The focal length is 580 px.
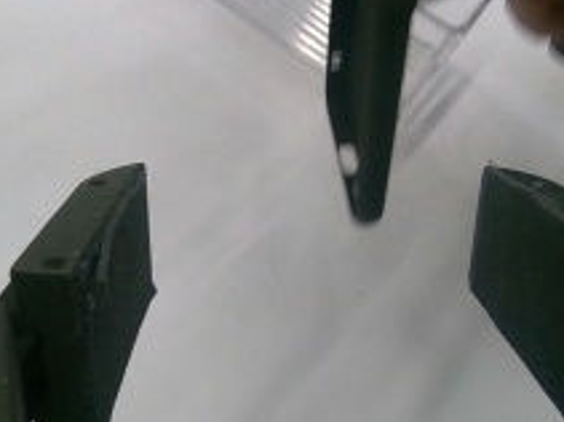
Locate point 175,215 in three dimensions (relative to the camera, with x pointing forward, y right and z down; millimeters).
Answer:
(279, -52, 2)

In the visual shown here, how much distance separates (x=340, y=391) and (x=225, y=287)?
0.068 m

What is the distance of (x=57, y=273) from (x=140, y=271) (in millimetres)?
32

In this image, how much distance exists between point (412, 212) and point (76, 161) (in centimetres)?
18.2

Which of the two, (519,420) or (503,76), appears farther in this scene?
(503,76)

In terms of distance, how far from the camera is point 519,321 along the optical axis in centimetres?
9.3

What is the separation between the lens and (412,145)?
1.176 ft

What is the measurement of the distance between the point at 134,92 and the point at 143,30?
51 mm

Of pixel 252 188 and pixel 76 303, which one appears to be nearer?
pixel 76 303

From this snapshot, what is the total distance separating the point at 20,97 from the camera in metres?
0.287

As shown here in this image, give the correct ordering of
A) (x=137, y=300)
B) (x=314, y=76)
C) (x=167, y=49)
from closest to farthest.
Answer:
(x=137, y=300) < (x=167, y=49) < (x=314, y=76)

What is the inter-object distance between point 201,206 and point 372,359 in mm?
108

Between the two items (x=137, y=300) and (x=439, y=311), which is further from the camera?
(x=439, y=311)

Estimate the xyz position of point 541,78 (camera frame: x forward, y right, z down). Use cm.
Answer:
(44.1, 19.3, -9.9)

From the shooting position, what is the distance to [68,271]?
0.225 ft

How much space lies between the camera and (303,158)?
0.324m

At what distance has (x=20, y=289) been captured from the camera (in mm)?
69

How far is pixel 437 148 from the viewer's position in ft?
1.190

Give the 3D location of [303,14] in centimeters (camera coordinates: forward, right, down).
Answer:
(39.4, 1.4, -13.4)

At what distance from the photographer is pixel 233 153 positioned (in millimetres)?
311

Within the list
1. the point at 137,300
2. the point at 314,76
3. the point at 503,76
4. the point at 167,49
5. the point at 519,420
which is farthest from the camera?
the point at 503,76

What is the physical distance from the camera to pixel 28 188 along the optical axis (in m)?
0.262

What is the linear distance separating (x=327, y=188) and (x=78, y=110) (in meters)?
0.137
